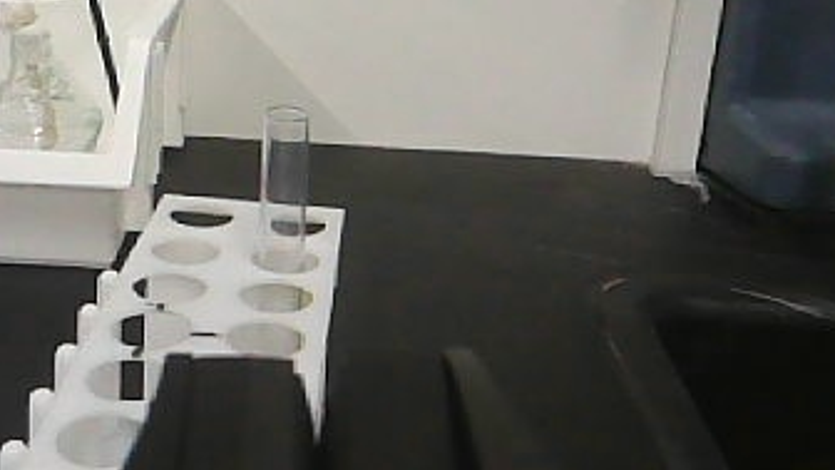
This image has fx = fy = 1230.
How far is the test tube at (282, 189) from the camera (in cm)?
41.2
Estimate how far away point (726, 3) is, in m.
0.769
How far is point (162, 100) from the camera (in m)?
0.681
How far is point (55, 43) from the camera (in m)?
0.676
